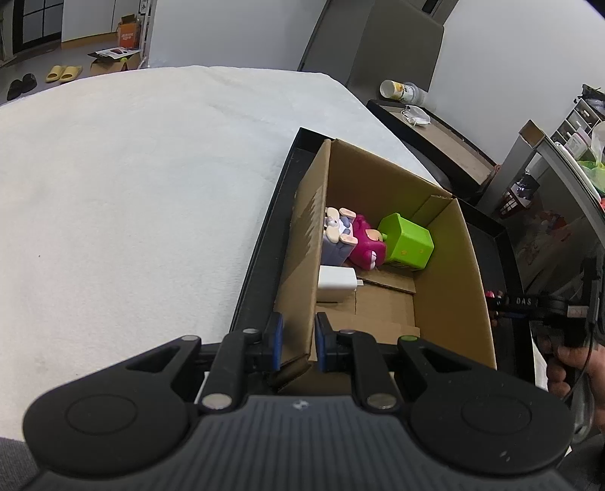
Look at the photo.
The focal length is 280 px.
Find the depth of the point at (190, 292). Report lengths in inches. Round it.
9 in.
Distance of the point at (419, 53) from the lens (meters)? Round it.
0.76 m.
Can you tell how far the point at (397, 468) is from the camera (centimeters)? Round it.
4 cm.
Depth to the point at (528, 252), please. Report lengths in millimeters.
601 mm.
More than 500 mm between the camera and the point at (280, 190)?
No.
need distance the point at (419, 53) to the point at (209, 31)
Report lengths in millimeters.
1048 mm.
